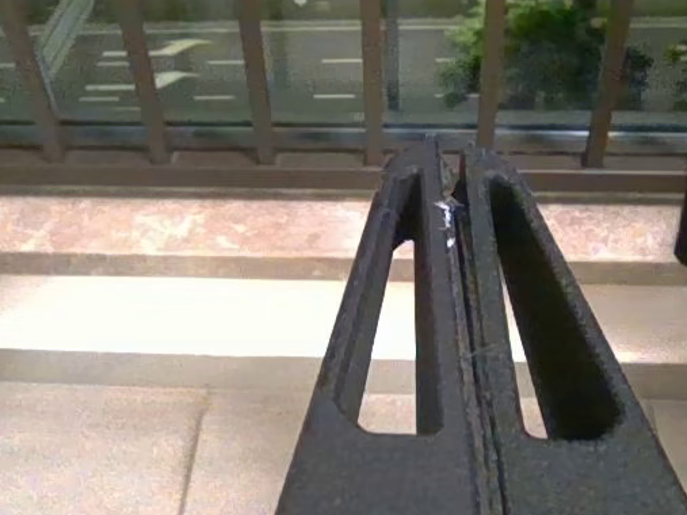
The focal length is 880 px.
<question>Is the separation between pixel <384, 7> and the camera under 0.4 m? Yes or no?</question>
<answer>No</answer>
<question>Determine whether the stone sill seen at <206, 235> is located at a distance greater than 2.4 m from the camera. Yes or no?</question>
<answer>No</answer>
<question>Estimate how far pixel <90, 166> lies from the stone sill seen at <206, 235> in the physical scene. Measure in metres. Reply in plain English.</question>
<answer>distance from the stone sill seen at <206, 235> to pixel <90, 166> is roughly 0.16 m</answer>
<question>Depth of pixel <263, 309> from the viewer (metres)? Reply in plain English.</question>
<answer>From the lens, pixel <263, 309> is about 1.11 m away.</answer>
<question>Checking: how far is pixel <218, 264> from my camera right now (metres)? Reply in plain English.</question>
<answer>The distance from the camera to pixel <218, 264> is 1.02 m.</answer>
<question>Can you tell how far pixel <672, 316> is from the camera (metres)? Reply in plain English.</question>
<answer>The z-distance from the camera to pixel <672, 316> is 1.06 m.</answer>
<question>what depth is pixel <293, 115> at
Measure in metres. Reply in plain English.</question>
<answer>Pixel <293, 115> has a depth from the camera of 1.03 m.</answer>
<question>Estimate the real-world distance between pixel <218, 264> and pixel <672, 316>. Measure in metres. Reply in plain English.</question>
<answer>As the crow flies, pixel <218, 264> to pixel <672, 316> is 0.54 m.</answer>
